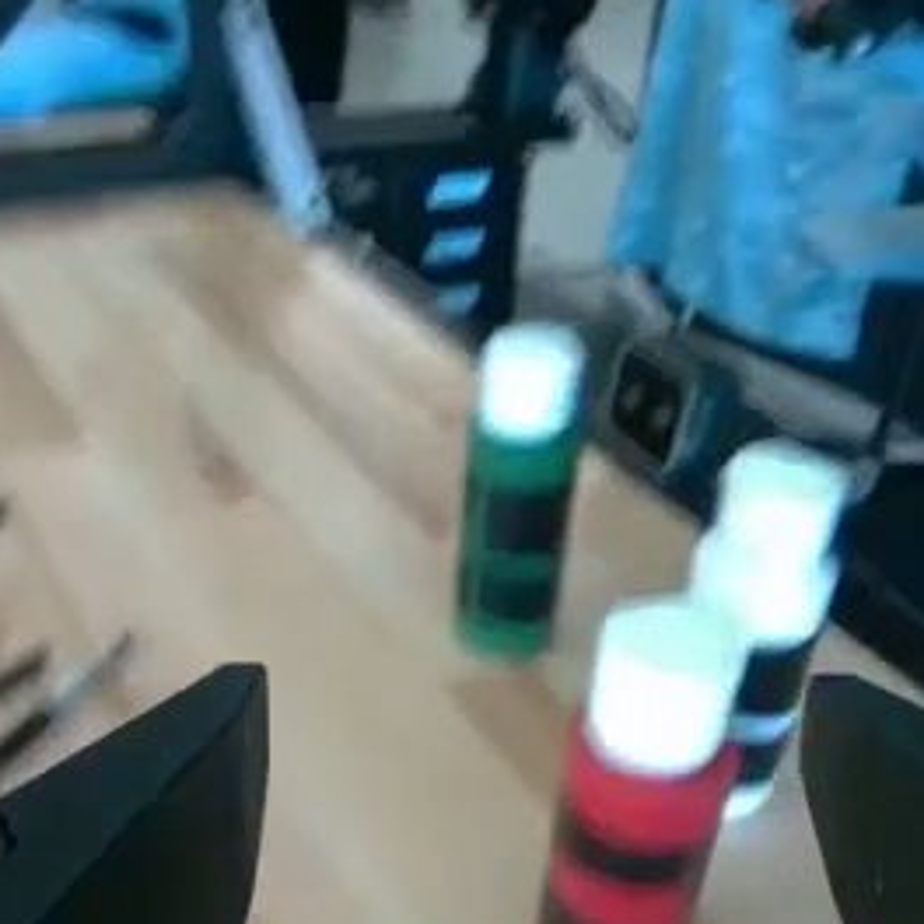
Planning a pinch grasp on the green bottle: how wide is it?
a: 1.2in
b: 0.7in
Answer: a
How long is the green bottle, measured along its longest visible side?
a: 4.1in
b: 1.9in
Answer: a
